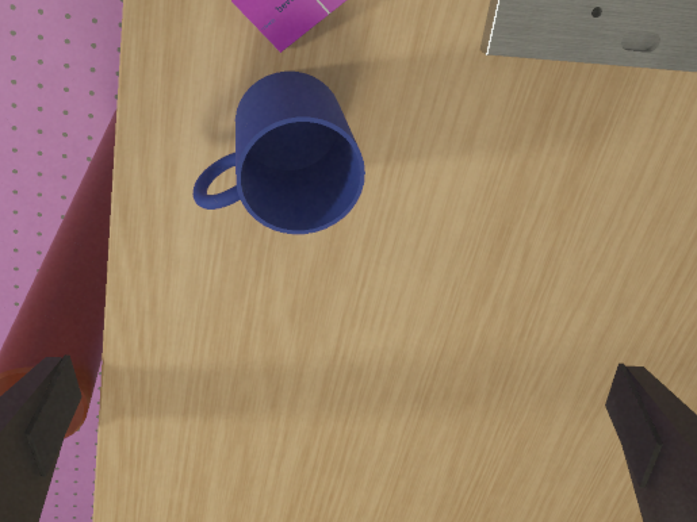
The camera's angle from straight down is 34 degrees.
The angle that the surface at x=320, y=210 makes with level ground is 90 degrees.
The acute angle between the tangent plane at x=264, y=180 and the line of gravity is 0 degrees.
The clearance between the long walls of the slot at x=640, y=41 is 1.5cm.
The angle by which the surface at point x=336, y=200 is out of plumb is 0 degrees.
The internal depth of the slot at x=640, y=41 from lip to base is 0.7cm.
